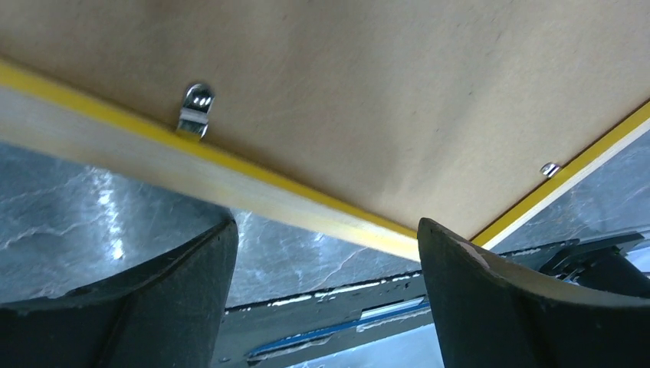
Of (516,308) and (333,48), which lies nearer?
(516,308)

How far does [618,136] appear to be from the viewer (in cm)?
19.2

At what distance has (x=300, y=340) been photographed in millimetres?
265

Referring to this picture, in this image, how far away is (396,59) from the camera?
0.120 meters

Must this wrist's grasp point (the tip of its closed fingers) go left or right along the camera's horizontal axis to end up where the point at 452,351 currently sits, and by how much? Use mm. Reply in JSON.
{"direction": "right", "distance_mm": 42}

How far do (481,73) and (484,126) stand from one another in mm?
30

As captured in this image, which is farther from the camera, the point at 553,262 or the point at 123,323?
the point at 553,262

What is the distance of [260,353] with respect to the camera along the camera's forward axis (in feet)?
0.828

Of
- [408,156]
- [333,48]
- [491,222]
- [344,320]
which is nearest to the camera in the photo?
[333,48]

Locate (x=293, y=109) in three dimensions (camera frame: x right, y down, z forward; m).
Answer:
(-0.013, -0.027, 0.119)

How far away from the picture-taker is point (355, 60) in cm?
11.5

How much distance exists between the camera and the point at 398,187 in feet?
0.548

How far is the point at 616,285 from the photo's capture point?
390 mm

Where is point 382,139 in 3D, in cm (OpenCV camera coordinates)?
(2.3, -2.0, 14.4)

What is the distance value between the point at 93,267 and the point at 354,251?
5.24 inches

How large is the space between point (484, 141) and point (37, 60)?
0.561ft

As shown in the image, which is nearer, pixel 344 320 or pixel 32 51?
pixel 32 51

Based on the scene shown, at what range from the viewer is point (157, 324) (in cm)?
8.0

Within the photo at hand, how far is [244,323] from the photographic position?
214 mm

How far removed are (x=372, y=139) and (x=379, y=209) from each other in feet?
0.158

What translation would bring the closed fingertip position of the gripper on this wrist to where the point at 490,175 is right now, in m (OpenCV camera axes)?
(0.091, -0.024, 0.034)

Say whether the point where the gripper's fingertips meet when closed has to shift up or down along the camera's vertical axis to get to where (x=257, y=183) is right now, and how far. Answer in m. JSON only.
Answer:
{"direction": "up", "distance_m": 0.019}

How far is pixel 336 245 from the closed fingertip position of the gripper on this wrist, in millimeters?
47

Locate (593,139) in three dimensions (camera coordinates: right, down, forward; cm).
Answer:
(15.6, -2.7, 19.4)

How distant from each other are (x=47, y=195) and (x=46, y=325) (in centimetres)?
7.9

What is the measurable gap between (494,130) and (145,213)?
159 mm

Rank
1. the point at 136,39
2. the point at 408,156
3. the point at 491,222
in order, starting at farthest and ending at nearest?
the point at 491,222, the point at 408,156, the point at 136,39
